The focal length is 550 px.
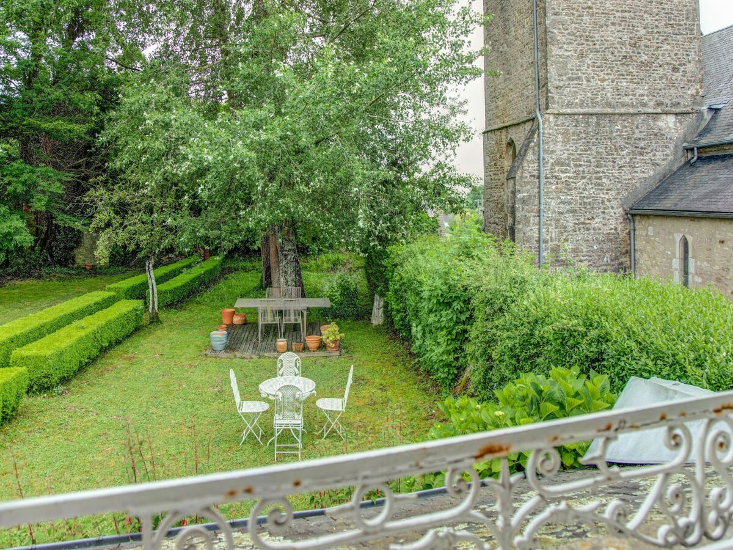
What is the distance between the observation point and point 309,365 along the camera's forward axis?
41.9 ft

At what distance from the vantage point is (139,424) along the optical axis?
9211 mm

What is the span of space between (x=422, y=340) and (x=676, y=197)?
818cm

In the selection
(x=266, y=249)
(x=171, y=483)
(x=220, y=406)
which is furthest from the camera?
(x=266, y=249)

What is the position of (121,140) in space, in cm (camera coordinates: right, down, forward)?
(-675, -369, 1523)

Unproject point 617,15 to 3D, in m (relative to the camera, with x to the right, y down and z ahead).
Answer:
(7.08, -7.31, 15.59)

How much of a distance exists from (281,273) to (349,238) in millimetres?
3238

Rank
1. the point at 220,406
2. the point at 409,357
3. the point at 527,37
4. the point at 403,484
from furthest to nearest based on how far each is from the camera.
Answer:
the point at 527,37 > the point at 409,357 > the point at 220,406 > the point at 403,484

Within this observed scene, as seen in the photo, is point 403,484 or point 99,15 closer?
point 403,484

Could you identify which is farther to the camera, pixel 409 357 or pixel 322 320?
pixel 322 320

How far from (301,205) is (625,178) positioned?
31.0 ft

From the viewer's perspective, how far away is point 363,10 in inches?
649

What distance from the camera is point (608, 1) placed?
611 inches

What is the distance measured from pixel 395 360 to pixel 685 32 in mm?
12565

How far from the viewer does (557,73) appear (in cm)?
1548

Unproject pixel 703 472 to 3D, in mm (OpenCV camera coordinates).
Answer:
(1454, 850, 2389)

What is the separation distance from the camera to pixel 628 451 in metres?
4.48

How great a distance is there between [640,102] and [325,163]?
30.8ft

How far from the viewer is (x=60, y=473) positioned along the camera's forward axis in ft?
24.4

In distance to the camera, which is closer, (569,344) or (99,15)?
(569,344)

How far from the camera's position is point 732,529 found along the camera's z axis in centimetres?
255

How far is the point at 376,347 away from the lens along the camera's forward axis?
46.7 ft

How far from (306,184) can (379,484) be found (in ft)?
41.4
